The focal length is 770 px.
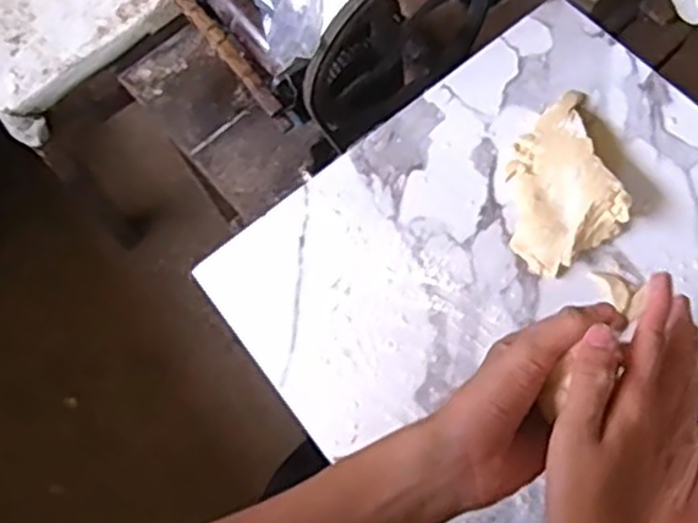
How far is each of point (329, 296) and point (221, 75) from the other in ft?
1.53

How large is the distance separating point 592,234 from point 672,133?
153 mm

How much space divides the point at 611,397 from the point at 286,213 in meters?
0.40

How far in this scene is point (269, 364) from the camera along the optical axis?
0.71m

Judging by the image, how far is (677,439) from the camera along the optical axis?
47.7 cm

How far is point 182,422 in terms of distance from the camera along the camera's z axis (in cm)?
170.4

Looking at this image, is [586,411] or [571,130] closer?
[586,411]

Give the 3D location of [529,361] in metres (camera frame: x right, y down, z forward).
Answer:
(0.103, 0.053, 0.447)

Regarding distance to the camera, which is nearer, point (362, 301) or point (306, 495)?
point (306, 495)

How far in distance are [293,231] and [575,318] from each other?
0.35 metres

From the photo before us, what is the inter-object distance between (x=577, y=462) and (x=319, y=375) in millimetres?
312

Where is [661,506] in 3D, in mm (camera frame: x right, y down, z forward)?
(245, 185, 631)

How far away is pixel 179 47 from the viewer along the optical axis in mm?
1092

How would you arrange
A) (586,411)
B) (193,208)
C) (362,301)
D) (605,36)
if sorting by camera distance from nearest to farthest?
(586,411) < (362,301) < (605,36) < (193,208)

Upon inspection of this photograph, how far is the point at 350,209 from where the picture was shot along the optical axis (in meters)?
0.76

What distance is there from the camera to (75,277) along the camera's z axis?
5.358 feet

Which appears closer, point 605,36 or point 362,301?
point 362,301

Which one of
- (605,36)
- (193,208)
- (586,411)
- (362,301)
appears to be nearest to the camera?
(586,411)

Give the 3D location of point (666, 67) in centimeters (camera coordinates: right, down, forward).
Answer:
(53.1, -32.4, 122.2)

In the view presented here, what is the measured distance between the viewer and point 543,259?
70.9cm

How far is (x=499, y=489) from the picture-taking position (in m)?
0.45

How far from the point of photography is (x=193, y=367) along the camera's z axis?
167.2 centimetres

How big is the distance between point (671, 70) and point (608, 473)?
0.98 m
